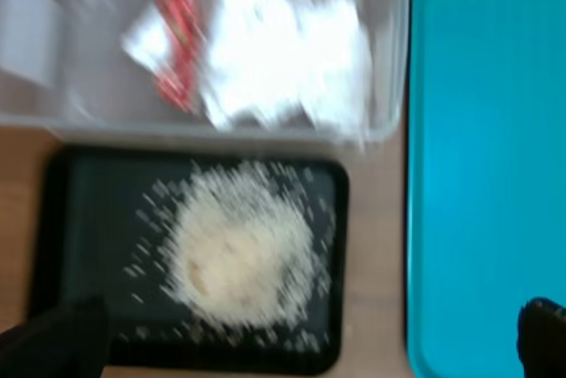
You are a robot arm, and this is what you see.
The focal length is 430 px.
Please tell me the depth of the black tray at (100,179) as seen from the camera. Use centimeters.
around 40.6cm
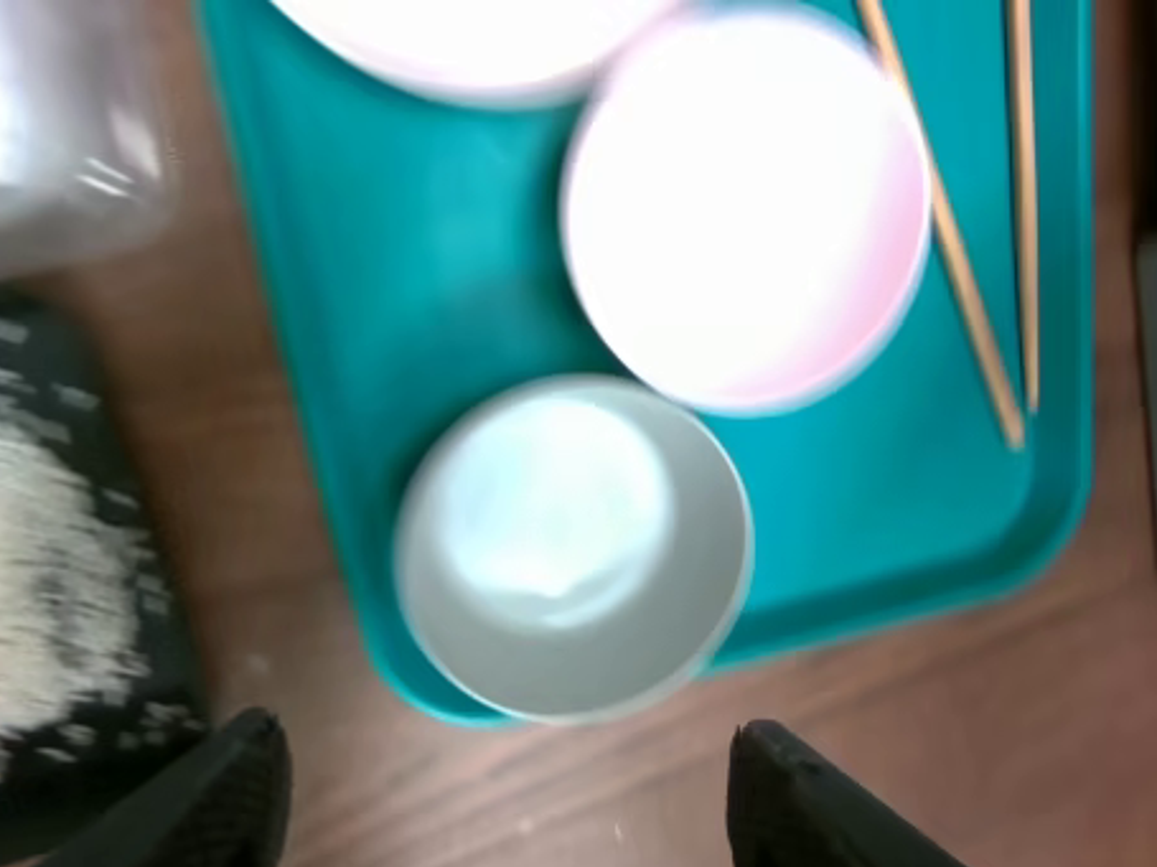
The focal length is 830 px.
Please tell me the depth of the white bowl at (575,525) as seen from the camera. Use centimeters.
around 31.0cm
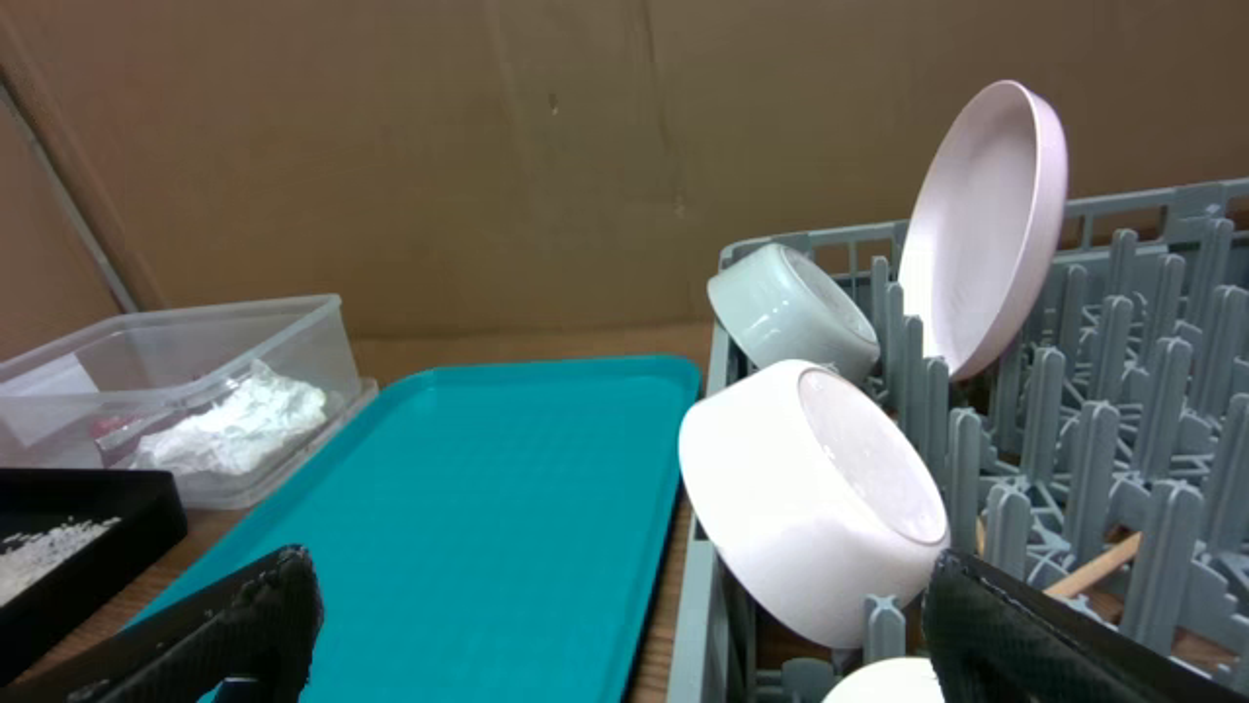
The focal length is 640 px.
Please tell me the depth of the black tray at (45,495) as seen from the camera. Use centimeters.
around 51.8cm
